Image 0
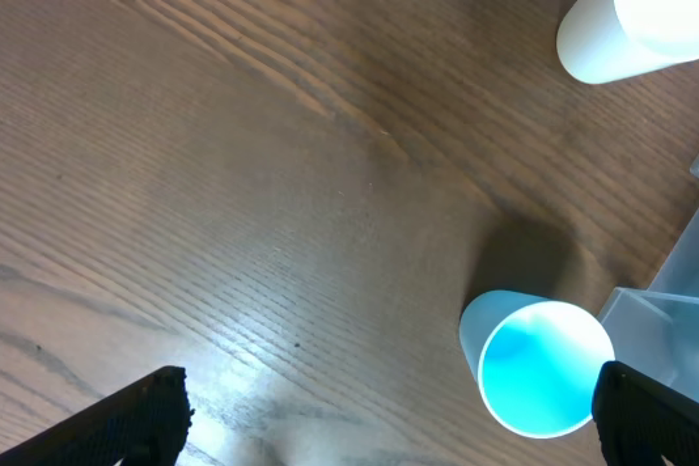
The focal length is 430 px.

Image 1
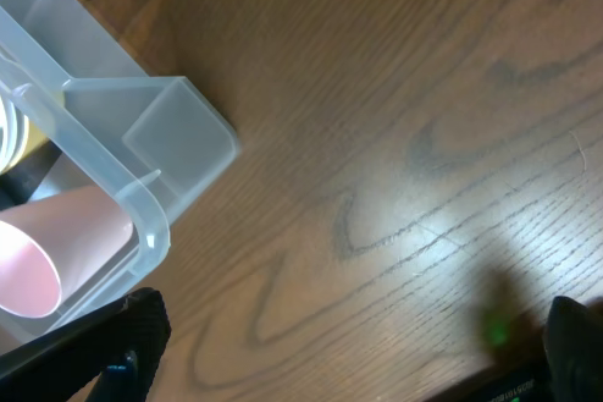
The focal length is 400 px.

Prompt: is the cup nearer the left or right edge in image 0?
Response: Right.

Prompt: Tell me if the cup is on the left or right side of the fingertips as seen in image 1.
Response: Left.

